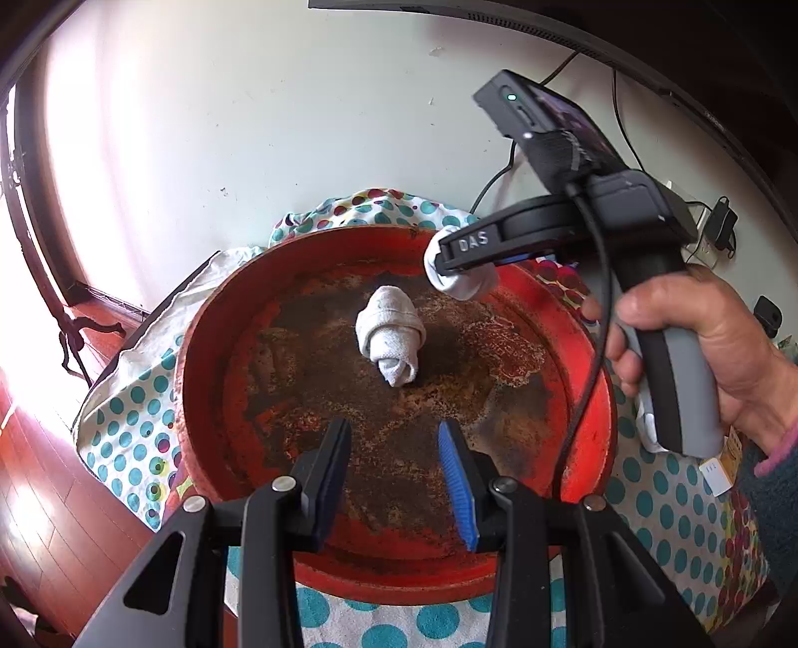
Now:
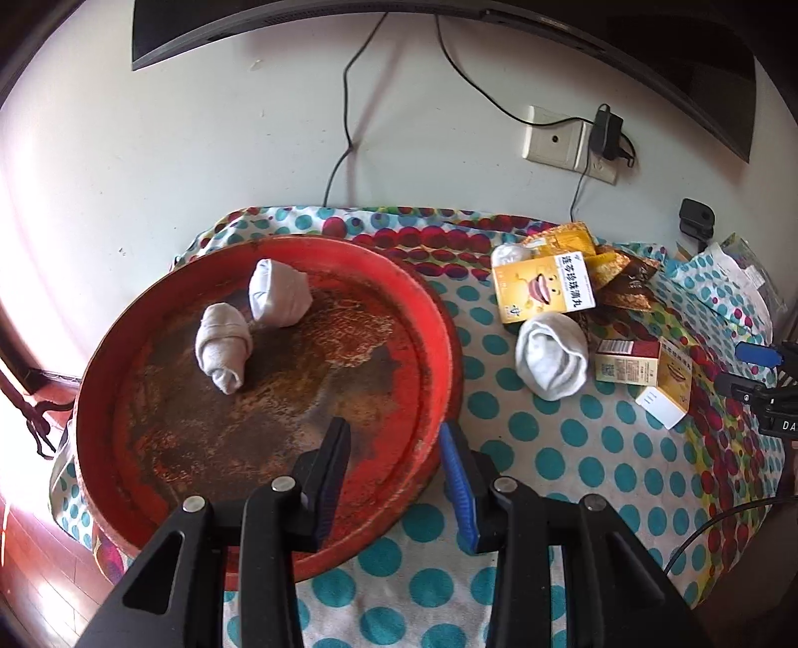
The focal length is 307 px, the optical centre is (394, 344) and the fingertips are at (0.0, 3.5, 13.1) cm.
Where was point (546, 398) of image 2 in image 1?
[649, 450]
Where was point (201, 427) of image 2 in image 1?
[356, 416]
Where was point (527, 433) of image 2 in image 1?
[634, 476]
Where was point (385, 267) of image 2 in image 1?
[545, 298]
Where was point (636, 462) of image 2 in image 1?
[692, 517]
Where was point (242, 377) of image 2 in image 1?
[416, 372]
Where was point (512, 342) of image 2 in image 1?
[629, 396]
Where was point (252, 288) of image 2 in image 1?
[432, 281]
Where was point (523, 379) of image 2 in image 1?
[638, 430]
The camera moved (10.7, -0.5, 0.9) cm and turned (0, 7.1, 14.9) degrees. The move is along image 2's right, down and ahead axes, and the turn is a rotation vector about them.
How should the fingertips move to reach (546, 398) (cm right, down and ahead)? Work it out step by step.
Same point in image 1: (649, 450)
Lens distortion: too large to triangulate
Depth by eye ≈ 21.4 cm
Right of the camera ≈ 11.8 cm
Down from the camera ≈ 4.2 cm
From the fingertips = (right, down, depth) − fingertips = (11.8, 4.2, 21.4) − (0.0, 3.5, 13.1) = (11.8, 0.7, 8.3) cm
If I closed now, would that point be between the fingertips? no
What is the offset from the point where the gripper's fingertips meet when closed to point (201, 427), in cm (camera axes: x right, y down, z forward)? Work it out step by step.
Same point in image 1: (356, 416)
Lens distortion: too large to triangulate
Depth by eye ≈ 18.9 cm
Right of the camera ≈ -14.3 cm
Down from the camera ≈ 6.2 cm
From the fingertips = (right, down, depth) − fingertips = (-14.3, 6.2, 18.9) − (0.0, 3.5, 13.1) = (-14.3, 2.7, 5.8) cm
If I closed now, would that point be between the fingertips? no
